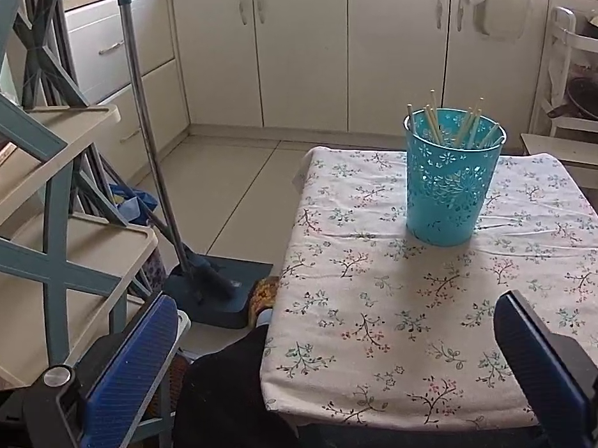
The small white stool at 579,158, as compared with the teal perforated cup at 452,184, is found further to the right in the image.
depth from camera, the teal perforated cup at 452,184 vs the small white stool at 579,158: closer
